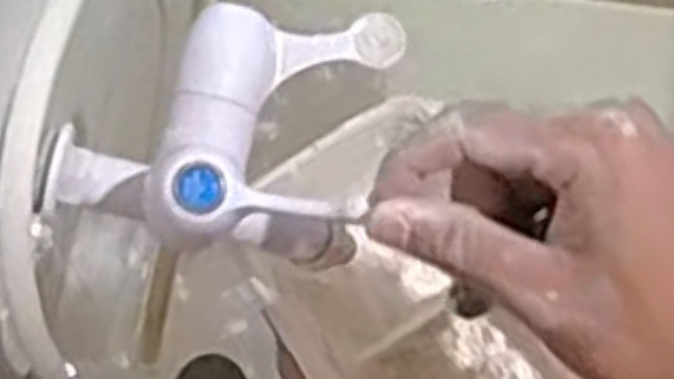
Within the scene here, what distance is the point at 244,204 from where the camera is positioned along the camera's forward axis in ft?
1.43

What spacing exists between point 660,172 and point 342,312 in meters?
0.25

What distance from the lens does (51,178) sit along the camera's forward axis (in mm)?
483

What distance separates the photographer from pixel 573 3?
1.39m

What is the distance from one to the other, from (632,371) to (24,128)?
23.7cm

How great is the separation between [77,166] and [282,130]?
0.88 metres

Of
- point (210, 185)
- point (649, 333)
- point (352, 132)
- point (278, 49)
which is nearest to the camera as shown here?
point (649, 333)

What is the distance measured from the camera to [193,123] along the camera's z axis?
1.629 ft

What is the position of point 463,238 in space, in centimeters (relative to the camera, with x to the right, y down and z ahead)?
(4.0, 1.6, 41.1)

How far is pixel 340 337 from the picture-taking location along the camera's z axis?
0.61 meters

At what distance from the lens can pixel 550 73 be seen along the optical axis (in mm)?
1408

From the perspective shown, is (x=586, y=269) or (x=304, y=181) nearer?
(x=586, y=269)

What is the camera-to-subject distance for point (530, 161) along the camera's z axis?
1.315 feet

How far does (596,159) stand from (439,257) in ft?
0.20

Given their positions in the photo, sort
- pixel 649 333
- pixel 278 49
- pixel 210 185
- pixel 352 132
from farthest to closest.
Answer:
pixel 352 132 → pixel 278 49 → pixel 210 185 → pixel 649 333

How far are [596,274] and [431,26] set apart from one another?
1035mm

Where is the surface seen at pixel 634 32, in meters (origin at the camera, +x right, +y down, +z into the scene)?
(0.316, -0.167, 1.397)

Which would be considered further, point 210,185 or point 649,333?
point 210,185

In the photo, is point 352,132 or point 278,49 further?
point 352,132

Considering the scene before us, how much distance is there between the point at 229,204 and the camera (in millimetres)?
435

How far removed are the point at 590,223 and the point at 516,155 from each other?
0.03m

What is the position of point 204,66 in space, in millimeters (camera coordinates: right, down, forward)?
(-52, -48, 502)

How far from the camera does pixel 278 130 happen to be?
1367mm
